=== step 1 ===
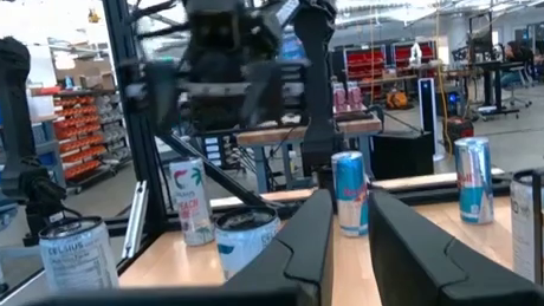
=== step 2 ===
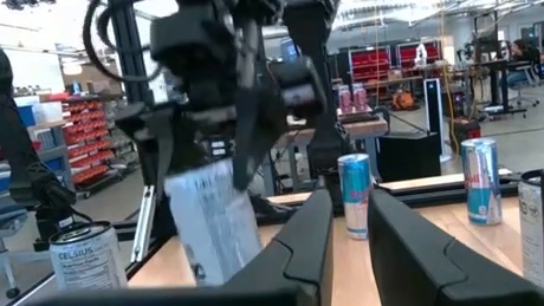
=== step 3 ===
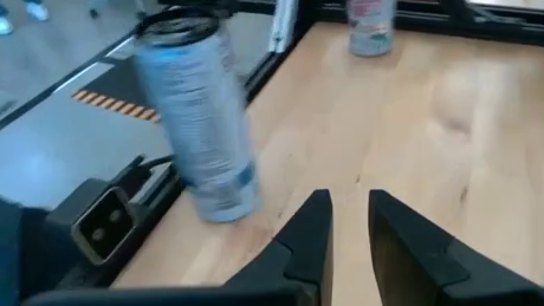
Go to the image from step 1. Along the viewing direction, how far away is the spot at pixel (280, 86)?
About 0.370 m

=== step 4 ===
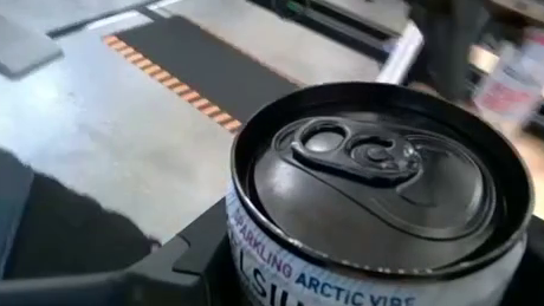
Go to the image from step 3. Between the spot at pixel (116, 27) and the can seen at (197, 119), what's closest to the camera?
The can seen at (197, 119)

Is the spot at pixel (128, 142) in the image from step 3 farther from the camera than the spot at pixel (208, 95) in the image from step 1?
Yes

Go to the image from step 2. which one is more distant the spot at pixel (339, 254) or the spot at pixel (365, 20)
The spot at pixel (365, 20)

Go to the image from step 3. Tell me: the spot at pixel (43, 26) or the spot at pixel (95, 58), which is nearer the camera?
The spot at pixel (95, 58)

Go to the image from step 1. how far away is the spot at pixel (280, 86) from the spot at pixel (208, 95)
About 0.071 m

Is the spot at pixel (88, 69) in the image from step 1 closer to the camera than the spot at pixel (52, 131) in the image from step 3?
No

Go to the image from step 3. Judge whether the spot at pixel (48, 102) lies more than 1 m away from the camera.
Yes

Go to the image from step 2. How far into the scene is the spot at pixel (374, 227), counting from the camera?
About 0.095 m

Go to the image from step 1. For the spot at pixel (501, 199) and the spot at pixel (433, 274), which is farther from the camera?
The spot at pixel (501, 199)

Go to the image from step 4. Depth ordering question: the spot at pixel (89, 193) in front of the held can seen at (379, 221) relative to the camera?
No

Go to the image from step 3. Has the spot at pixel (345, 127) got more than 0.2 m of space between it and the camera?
Yes

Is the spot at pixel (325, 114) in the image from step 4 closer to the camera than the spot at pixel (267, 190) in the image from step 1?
Yes

